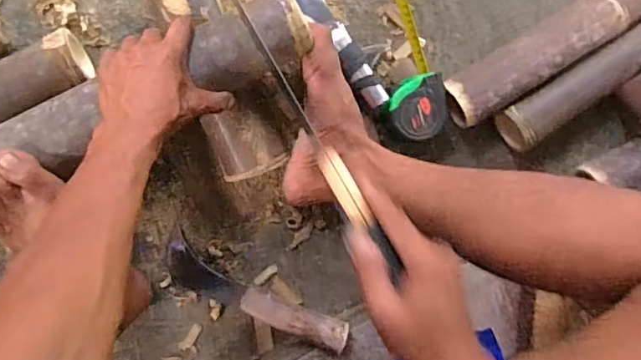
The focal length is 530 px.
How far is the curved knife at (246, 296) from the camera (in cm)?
63.5
